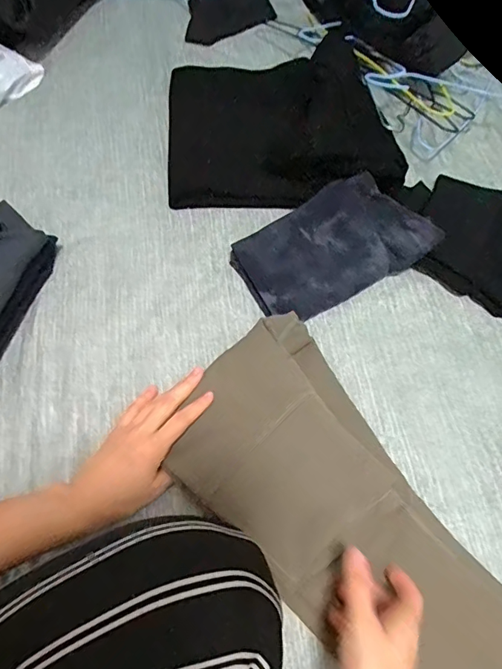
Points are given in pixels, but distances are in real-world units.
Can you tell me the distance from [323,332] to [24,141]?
20.18 inches

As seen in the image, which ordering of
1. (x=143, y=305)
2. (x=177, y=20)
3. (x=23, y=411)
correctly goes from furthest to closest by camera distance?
(x=177, y=20) > (x=143, y=305) > (x=23, y=411)

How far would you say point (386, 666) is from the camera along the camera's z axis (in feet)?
1.056

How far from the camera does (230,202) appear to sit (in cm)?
62.4

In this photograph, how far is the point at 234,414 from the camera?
47.9cm

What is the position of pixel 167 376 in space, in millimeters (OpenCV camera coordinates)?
(-93, 47, 526)

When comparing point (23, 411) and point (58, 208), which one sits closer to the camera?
point (23, 411)

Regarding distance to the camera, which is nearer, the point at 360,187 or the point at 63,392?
the point at 63,392

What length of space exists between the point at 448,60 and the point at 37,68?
2.018ft

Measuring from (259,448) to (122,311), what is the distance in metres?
0.231

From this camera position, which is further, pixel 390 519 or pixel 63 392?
pixel 63 392

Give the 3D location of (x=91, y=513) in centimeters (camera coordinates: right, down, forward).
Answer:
(-13.8, 15.5, 40.8)

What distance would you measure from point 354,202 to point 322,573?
1.331 ft

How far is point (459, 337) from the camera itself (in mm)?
552

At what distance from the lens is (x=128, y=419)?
480mm

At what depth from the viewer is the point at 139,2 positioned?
0.842 metres

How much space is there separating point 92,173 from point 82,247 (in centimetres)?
12.5

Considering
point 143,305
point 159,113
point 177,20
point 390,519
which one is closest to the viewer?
point 390,519

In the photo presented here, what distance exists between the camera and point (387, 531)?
447mm

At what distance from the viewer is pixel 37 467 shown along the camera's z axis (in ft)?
1.549

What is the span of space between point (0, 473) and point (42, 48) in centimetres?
67.1

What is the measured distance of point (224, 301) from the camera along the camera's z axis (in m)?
0.568

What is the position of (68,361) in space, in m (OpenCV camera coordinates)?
(-0.205, 0.030, 0.528)
